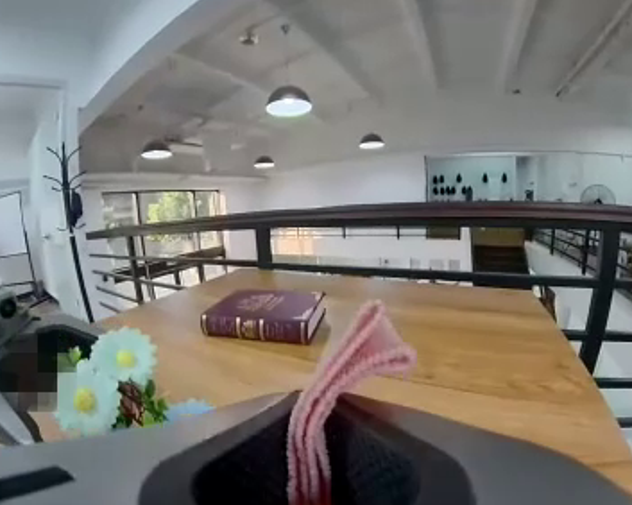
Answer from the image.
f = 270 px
What's nearer the camera in this picture, the surface at (x=95, y=102) or the surface at (x=337, y=305)?
The surface at (x=337, y=305).
Work out how far the surface at (x=391, y=38) is from the camera's viewpoint.
3334 mm.
What's the distance to the surface at (x=448, y=222) from the camera position?
793 mm.
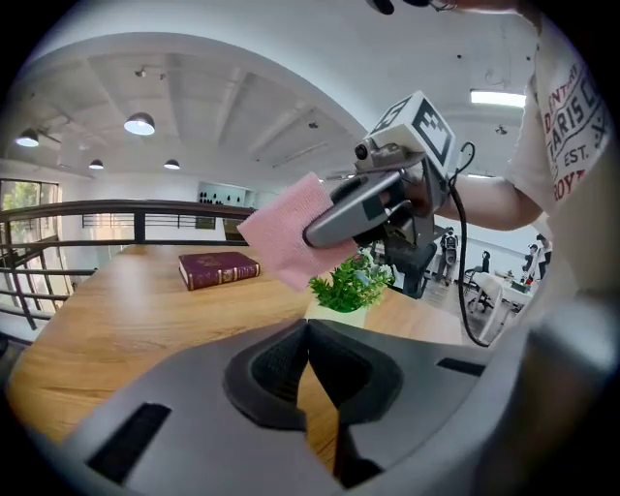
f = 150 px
What's nearer the camera in this picture, the surface at (x=382, y=177) or the surface at (x=429, y=315)?
The surface at (x=382, y=177).
Work out how far the surface at (x=409, y=152) is from the camera's viewpoint.
105 mm.
What's the distance to the surface at (x=281, y=210) from the camera position?
121 mm.
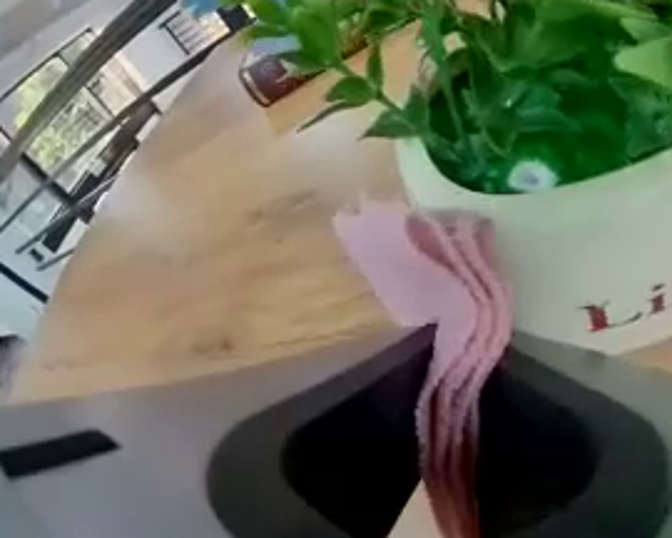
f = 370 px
What's nearer the camera in this picture, the surface at (x=307, y=155) or the surface at (x=322, y=272)?
The surface at (x=322, y=272).
Work out how far the surface at (x=250, y=364) is from the camera's viewpoint.
207 mm.
What's the distance to the surface at (x=172, y=3) from the camera position?
831 mm.
